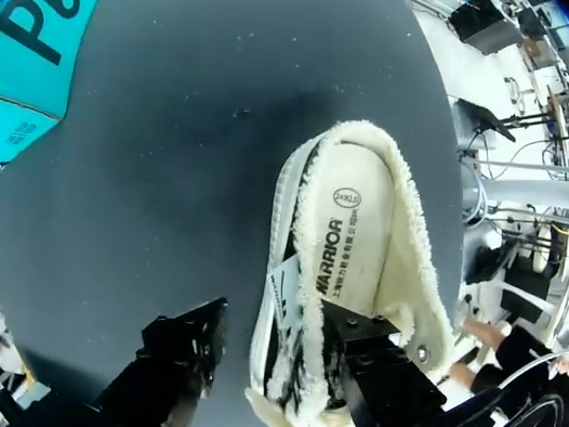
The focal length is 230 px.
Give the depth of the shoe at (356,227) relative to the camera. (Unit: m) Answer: From where the picture was taken, the shoe at (356,227) is about 0.134 m away.
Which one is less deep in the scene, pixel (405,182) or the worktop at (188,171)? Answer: Between pixel (405,182) and the worktop at (188,171), the lens is nearest to pixel (405,182).
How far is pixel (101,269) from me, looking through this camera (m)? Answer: The distance from the camera to pixel (101,269) comes out to 0.140 m.
